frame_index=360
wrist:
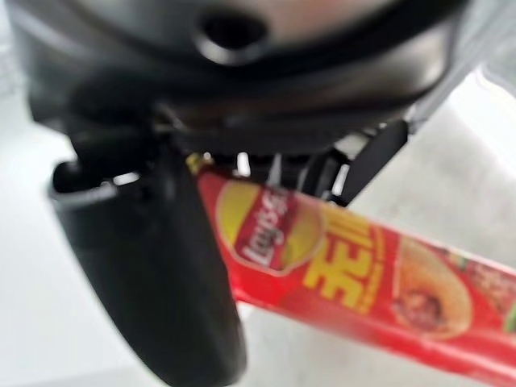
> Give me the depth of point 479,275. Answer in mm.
87 millimetres
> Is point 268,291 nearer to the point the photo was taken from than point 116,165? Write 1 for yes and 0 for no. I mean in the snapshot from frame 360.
0
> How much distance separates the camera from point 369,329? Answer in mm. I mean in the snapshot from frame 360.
84 millimetres
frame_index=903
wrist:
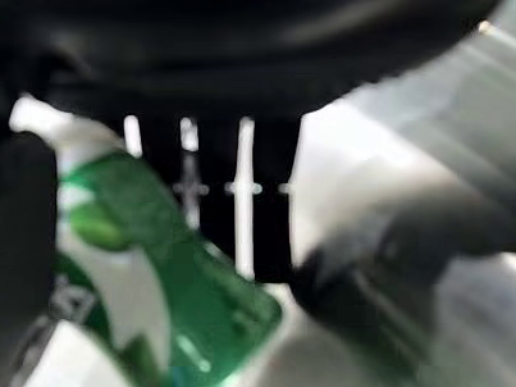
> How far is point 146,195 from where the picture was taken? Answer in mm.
84 millimetres
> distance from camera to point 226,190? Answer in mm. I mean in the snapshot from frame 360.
93 millimetres
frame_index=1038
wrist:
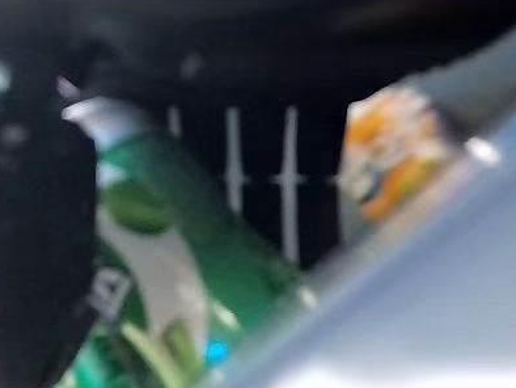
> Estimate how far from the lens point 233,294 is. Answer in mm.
75 millimetres
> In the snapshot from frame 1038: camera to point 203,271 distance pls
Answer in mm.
75 millimetres
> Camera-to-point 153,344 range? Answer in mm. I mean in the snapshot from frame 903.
78 millimetres
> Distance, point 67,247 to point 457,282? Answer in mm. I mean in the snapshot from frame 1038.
49 millimetres
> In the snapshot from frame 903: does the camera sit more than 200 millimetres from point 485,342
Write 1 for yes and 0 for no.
0
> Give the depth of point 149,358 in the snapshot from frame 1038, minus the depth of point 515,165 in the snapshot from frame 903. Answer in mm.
-49 millimetres
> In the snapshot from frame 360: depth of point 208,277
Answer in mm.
62 millimetres
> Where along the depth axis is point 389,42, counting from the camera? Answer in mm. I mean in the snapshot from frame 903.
61 millimetres
